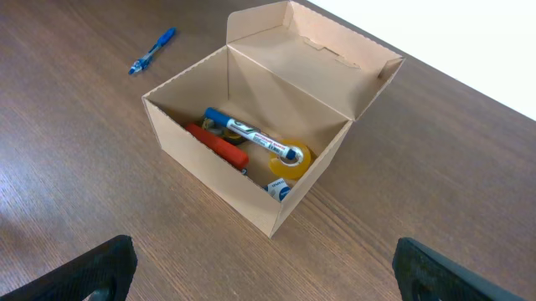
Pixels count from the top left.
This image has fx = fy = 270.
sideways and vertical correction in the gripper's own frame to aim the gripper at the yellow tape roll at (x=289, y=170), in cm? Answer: Right: 3.0cm / down: 10.3cm
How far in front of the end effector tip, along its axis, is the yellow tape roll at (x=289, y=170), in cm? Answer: 24.3cm
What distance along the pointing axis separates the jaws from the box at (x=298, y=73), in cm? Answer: 28.1cm
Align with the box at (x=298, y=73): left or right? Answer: Right
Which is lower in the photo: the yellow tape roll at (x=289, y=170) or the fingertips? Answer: The fingertips
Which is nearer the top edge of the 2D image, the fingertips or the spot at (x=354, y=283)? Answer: The fingertips
